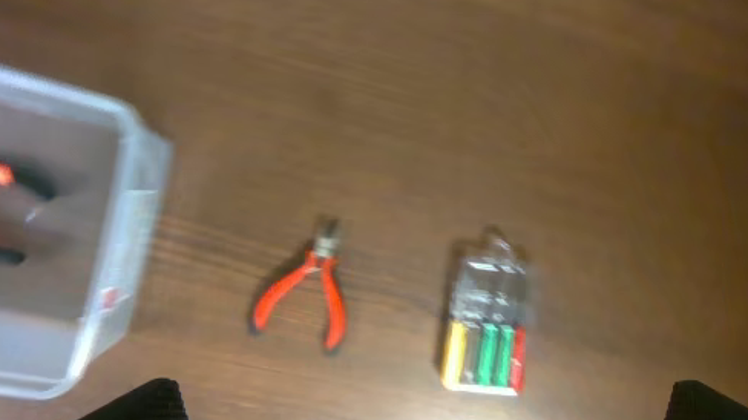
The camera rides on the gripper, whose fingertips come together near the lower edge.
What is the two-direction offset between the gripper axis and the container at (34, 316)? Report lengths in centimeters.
30 cm left, 15 cm down.

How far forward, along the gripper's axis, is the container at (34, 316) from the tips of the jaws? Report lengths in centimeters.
24 cm.

